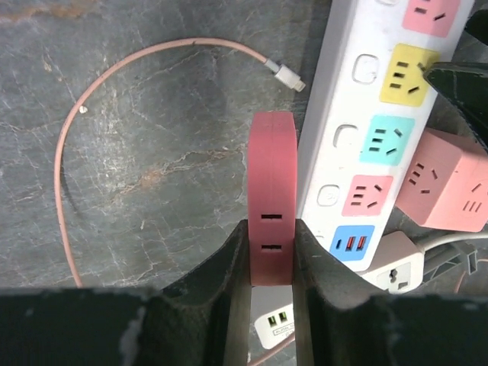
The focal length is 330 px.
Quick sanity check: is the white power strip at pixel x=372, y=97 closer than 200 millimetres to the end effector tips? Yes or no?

yes

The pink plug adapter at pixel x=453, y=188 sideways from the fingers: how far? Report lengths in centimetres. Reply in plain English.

The sideways correction needed to align the end effector with the pink plug adapter at pixel x=453, y=188 is 11.9 centimetres right.

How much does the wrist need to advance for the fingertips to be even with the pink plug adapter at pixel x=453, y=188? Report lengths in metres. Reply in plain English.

In the gripper's forward direction, the gap from the tips to the pink plug adapter at pixel x=453, y=188 measures 0.053 metres.

